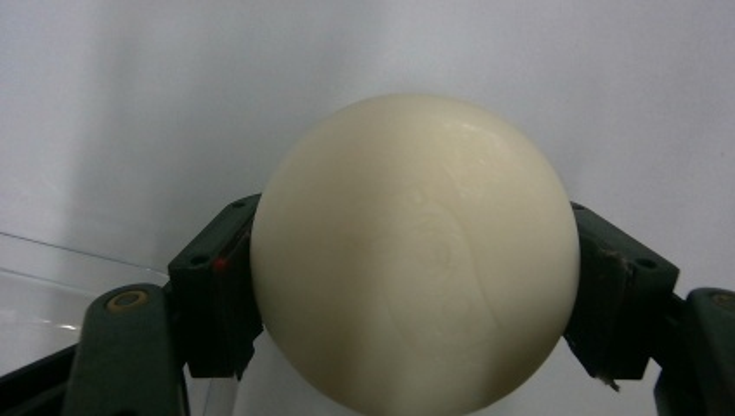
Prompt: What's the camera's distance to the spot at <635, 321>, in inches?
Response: 2.7

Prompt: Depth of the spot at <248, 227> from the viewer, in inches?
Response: 3.2

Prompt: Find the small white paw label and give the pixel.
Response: Not found.

